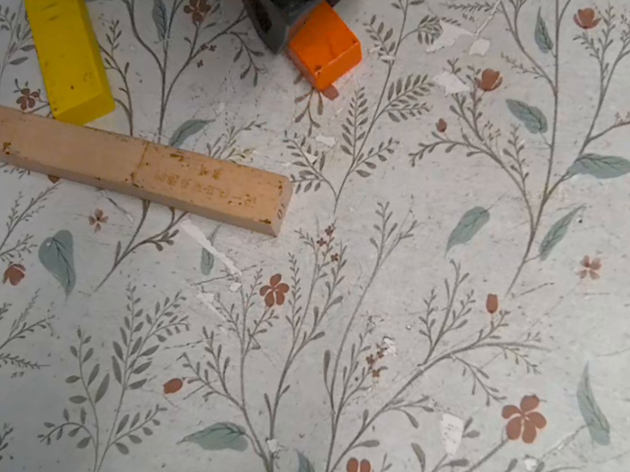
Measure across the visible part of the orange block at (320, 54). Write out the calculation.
Physical span: about 3.2 cm
Opposite edges: (300, 72), (350, 28)
Span in pixels = sqrt((350 - 300)^2 + (72 - 28)^2) = 67 px
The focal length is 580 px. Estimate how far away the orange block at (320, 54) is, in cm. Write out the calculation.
Depth = focal length * physical span / span in pixels = 580 * 3.2 / 67 = 27.7 cm
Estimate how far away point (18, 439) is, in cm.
26.9
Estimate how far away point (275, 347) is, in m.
0.26
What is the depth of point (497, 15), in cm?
29.3
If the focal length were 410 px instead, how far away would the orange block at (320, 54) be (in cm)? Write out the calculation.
Depth = focal length * physical span / span in pixels = 410 * 3.2 / 67 = 19.6 cm
